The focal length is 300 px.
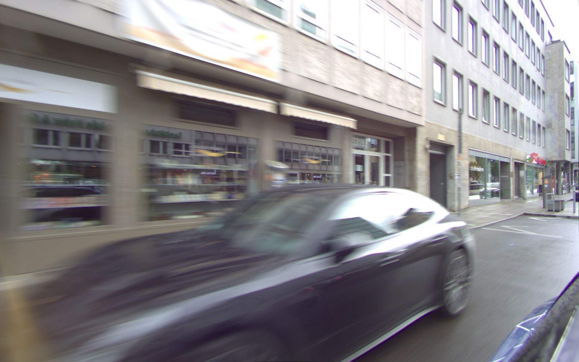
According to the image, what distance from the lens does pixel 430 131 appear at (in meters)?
12.4

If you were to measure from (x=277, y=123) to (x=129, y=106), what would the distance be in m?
3.41

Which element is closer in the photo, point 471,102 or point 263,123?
point 263,123

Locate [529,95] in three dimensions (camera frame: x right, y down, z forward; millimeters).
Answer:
(19320, -6250, 23742)

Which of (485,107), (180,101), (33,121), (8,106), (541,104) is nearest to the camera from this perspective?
(8,106)

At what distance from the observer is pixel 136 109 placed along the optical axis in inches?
213

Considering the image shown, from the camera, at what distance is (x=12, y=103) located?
4.33 meters

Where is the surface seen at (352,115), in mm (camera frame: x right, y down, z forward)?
(2132, -1927, 9580)

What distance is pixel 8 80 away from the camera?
4319 millimetres

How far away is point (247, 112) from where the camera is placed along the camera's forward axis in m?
7.02

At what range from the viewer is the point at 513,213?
1290cm

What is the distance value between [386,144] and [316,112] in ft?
18.4

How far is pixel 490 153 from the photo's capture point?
17.3 m

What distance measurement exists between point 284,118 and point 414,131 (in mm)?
6575

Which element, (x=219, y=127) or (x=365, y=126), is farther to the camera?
(x=365, y=126)

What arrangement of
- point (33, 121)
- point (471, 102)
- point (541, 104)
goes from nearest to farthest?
point (33, 121), point (471, 102), point (541, 104)

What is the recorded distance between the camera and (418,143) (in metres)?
11.8

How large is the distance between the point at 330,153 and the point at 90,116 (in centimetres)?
629

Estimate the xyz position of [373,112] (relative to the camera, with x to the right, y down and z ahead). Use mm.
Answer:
(2832, -2011, 9669)

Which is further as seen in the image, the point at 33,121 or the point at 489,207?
the point at 489,207

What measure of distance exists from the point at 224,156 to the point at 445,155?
1063 centimetres

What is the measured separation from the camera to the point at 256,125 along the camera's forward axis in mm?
7175

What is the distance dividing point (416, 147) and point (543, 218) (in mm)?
5595
